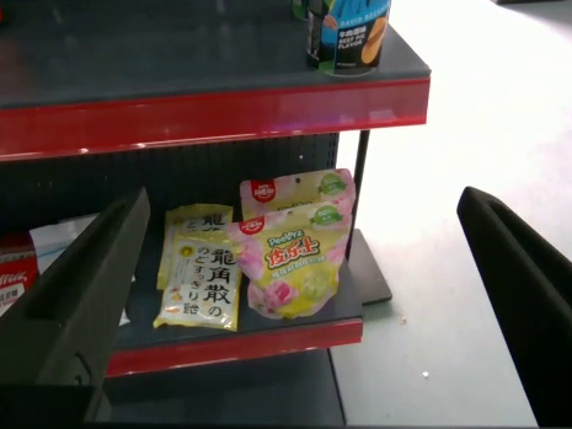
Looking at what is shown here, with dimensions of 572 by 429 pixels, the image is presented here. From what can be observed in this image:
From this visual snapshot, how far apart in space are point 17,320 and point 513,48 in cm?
284.7

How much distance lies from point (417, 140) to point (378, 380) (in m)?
1.102

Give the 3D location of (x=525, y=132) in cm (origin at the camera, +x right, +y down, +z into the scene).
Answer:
(110.3, -38.0, 189.7)

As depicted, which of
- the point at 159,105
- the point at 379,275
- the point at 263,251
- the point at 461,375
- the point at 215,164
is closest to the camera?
the point at 159,105

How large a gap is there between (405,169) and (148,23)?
1.422 m

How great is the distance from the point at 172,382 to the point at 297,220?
2.238ft

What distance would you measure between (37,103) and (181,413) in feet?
2.852

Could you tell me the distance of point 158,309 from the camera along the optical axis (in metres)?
0.667

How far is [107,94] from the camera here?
12.93 inches

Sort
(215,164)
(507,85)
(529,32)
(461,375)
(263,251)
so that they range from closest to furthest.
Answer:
(263,251)
(215,164)
(461,375)
(507,85)
(529,32)

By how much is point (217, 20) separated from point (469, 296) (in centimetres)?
119.6

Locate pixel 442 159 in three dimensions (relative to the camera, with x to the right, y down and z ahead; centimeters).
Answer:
(66.7, -23.7, 175.6)

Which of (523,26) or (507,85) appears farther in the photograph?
(523,26)

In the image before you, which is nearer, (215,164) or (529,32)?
(215,164)

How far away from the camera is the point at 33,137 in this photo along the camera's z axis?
32.5 centimetres

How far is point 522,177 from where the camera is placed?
1.714m

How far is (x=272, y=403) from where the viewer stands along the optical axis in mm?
989

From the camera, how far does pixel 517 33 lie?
2.484 meters

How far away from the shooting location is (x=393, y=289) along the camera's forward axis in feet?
4.376

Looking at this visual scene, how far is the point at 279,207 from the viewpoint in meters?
0.591

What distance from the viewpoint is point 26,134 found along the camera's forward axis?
1.062ft

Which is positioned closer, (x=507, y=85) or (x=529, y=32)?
(x=507, y=85)

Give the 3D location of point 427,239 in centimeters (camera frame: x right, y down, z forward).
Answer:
(50.8, 8.9, 147.5)
